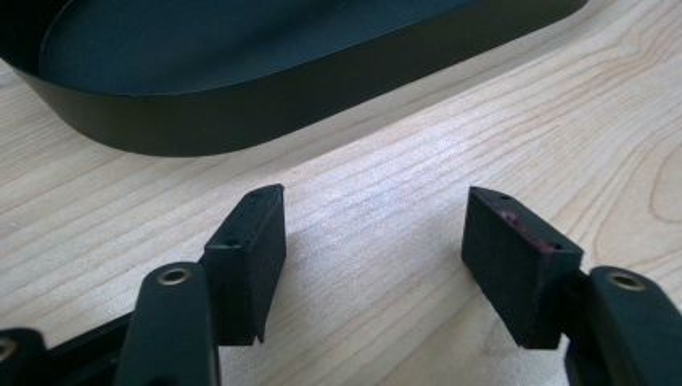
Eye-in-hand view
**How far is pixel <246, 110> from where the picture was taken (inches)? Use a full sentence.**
Pixel <246, 110> sits 4.4 inches from the camera.

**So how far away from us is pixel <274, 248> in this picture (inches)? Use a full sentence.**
From the viewpoint of this photo, pixel <274, 248> is 3.3 inches away.

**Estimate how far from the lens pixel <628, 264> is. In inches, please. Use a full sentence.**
Pixel <628, 264> lies at roughly 4.2 inches from the camera.

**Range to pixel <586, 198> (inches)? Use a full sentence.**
The image puts pixel <586, 198> at a depth of 4.6 inches.

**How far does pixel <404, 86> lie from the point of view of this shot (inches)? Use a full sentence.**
Seen from the camera, pixel <404, 86> lies at a depth of 5.7 inches.

